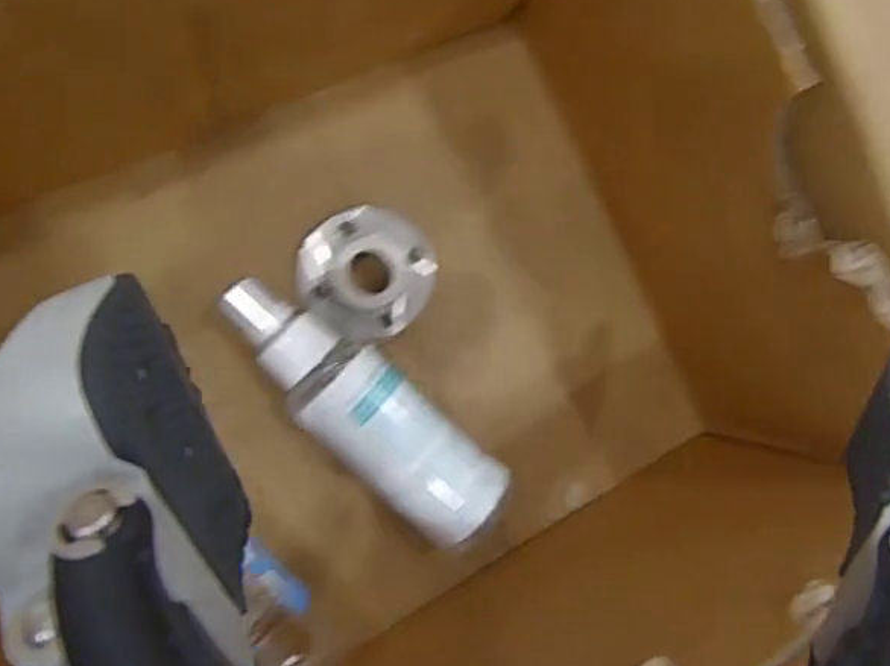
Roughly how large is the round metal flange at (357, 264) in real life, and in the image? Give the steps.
Actual size ≈ 5.3 cm
Edges: (313, 230), (418, 312)
Size in the image = sqrt((418 - 313)^2 + (312 - 230)^2) = 133 px
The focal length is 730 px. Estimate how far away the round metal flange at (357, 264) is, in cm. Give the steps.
Depth = focal length * actual size / size in the image = 730 * 5.3 / 133 = 29.1 cm
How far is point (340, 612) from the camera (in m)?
0.301
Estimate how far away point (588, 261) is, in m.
0.348
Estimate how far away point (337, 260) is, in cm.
28.4
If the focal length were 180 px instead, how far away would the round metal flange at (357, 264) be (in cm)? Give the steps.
Depth = focal length * actual size / size in the image = 180 * 5.3 / 133 = 7.2 cm
